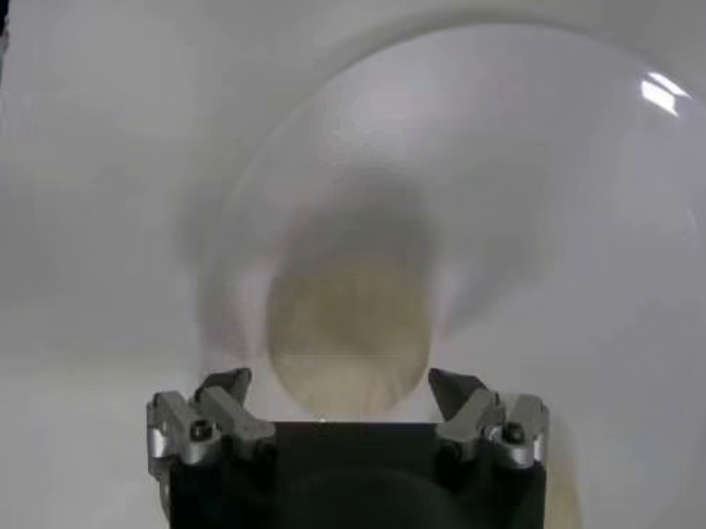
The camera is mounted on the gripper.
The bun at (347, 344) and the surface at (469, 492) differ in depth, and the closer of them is the surface at (469, 492).
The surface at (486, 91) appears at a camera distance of 25 centimeters.
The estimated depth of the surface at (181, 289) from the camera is 25 centimeters.
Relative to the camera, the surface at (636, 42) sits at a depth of 27 centimeters.
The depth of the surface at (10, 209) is 24 centimeters.
